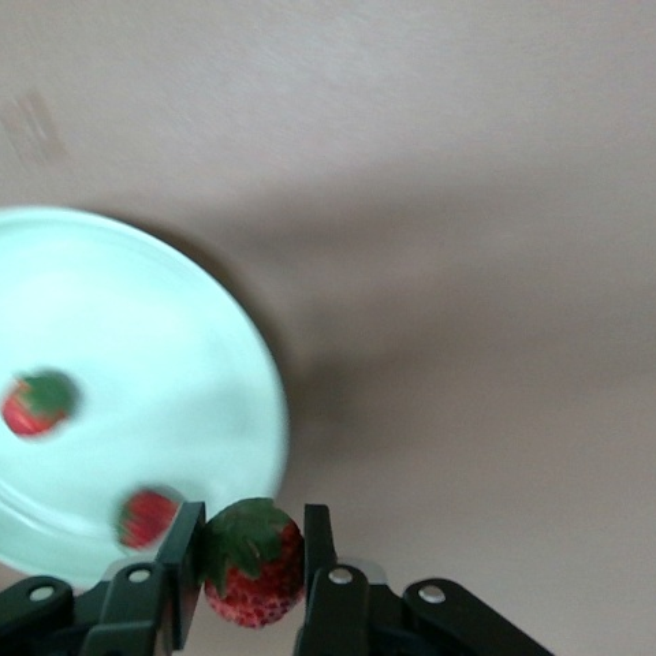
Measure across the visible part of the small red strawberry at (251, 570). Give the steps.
Actual size: about 3.2 cm
Edges: (249, 626), (254, 499)
Apparent size = sqrt((254 - 249)^2 + (626 - 499)^2) = 127 px
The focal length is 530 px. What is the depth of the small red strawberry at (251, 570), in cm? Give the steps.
Distance = focal length * actual size / apparent size = 530 * 3.2 / 127 = 13.4 cm
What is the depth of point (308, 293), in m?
0.246
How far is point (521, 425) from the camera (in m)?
0.260
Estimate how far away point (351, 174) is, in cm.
22.7
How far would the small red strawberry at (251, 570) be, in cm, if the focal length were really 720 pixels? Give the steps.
Distance = focal length * actual size / apparent size = 720 * 3.2 / 127 = 18.1 cm
